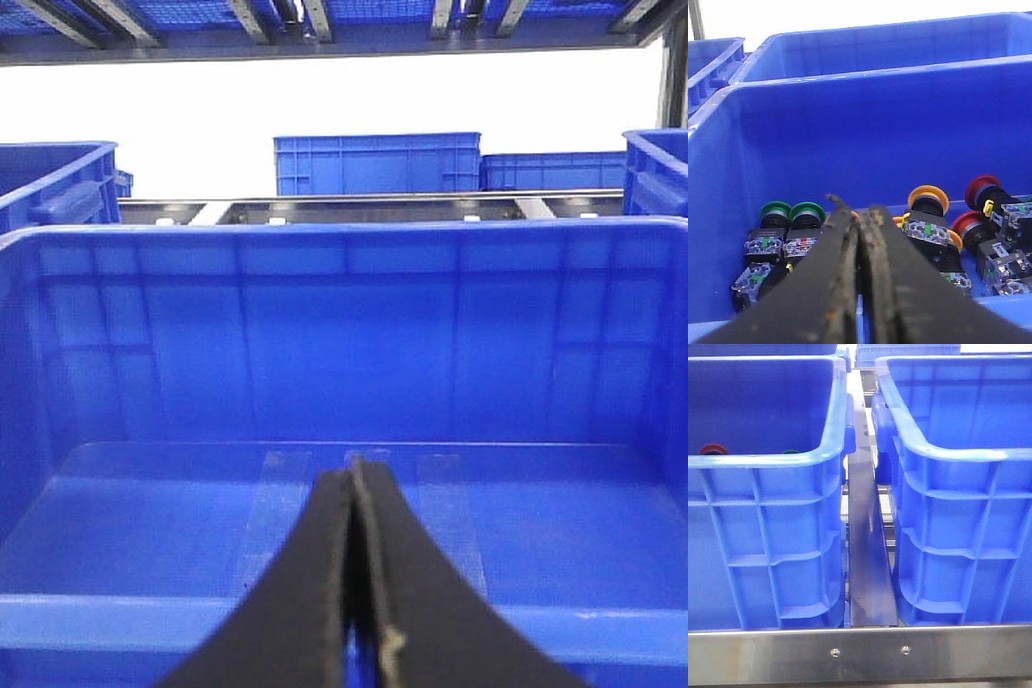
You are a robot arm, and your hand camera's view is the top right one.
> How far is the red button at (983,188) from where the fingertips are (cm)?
31.2
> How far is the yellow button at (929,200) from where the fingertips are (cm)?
27.9
